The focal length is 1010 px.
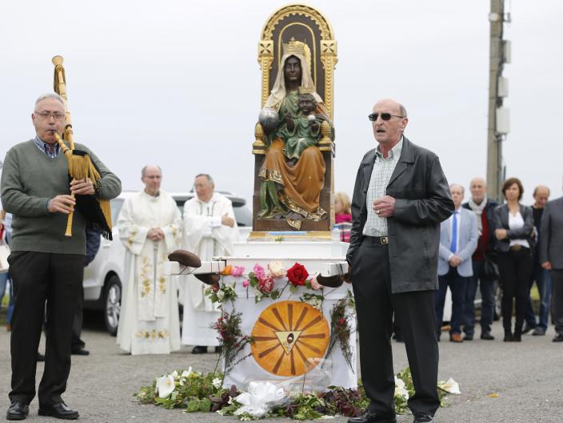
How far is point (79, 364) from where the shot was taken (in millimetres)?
10740

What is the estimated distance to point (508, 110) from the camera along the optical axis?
19.8m

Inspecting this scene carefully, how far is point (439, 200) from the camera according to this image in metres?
6.52

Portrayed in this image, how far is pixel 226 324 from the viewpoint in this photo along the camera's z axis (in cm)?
781

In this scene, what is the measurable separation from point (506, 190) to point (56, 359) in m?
8.35

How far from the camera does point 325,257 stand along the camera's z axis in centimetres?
810

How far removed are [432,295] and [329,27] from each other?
3453 mm

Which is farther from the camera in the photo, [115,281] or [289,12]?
[115,281]

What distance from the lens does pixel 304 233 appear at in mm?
8718

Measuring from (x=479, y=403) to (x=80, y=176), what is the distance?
3.50 m

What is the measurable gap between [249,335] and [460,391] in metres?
1.97

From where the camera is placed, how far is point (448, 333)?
49.9ft

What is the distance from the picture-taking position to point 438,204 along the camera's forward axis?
6.48 m

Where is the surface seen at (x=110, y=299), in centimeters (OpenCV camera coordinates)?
(-242, 124, 1434)

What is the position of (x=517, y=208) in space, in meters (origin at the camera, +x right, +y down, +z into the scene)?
(3.19, -0.04, 13.68)

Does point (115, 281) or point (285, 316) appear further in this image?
point (115, 281)

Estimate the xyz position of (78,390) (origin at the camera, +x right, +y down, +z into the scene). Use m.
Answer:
(-1.72, 1.51, 8.58)

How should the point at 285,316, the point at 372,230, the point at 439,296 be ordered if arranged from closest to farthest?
1. the point at 372,230
2. the point at 285,316
3. the point at 439,296

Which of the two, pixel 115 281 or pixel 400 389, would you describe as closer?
pixel 400 389

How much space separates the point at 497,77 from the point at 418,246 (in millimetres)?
14115

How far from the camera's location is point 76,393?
8.38 m

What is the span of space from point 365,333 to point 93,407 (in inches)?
88.5

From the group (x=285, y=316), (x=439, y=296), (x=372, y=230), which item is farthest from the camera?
(x=439, y=296)
